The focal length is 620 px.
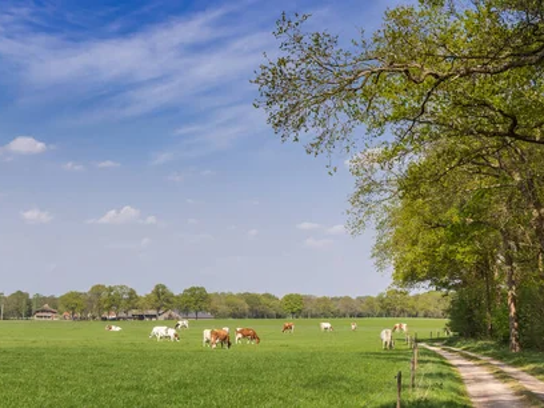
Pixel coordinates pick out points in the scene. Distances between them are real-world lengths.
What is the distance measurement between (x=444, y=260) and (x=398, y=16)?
33.8 metres

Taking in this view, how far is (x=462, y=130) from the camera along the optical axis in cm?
2391

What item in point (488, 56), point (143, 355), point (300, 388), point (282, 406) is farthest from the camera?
point (143, 355)

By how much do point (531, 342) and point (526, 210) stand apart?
58.0 feet

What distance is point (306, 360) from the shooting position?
42.8m

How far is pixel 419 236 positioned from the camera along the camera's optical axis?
53178 millimetres

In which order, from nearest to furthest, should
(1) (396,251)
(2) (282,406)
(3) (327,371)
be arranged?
(2) (282,406)
(3) (327,371)
(1) (396,251)

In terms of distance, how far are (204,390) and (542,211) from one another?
2067 centimetres

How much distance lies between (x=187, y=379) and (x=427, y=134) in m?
16.1

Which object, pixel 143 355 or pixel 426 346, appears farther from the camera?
pixel 426 346

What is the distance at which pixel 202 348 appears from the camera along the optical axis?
62.2 m

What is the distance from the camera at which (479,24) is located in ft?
67.9

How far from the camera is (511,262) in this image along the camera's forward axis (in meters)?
46.9

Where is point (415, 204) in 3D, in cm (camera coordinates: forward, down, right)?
(4712, 5, 1090)

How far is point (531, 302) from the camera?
48.2 meters

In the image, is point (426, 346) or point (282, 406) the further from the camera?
point (426, 346)

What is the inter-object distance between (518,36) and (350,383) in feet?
54.8

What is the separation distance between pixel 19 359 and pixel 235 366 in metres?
15.7

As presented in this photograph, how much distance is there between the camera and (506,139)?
2662 centimetres

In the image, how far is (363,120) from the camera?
2214 cm

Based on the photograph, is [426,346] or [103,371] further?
[426,346]

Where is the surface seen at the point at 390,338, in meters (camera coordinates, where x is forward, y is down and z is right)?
(63.22, 13.66, 12.03)

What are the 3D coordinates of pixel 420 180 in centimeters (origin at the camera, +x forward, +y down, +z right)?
(2792, -105, 670)
